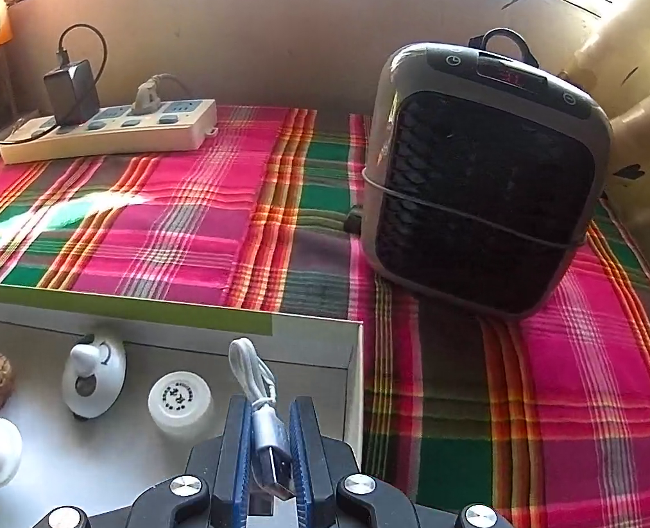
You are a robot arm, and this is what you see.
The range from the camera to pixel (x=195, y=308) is 6.4 inches.
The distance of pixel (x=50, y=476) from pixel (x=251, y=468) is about 4.3 inches.
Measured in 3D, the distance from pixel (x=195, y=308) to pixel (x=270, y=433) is 3.1 inches.
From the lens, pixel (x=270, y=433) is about 4.0 inches away.
